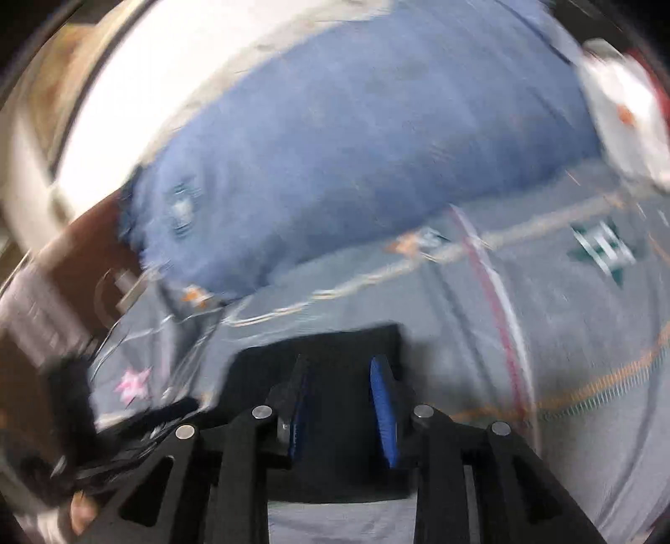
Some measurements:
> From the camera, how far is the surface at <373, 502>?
It's 145 mm away.
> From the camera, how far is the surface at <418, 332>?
It's 235 mm away.
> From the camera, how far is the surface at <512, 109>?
It's 276 mm away.
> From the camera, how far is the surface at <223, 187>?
It's 488 mm away.
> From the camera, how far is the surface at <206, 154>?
It's 468 mm away.
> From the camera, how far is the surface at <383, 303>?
It's 291 mm away.
